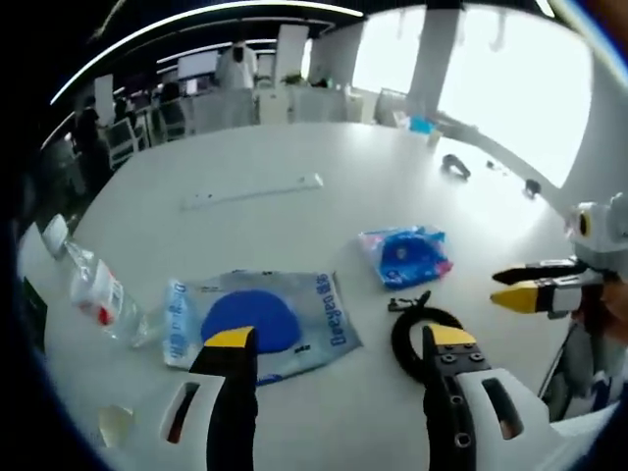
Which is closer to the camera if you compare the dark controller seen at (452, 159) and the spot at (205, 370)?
The spot at (205, 370).
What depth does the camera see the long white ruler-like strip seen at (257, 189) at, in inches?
15.5 in.
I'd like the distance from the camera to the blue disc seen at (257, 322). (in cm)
19.9 cm.
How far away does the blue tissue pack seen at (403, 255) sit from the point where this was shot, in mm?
292 mm.
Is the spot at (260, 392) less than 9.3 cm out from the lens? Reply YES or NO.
NO.
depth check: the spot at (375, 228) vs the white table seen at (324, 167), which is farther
The white table seen at (324, 167).
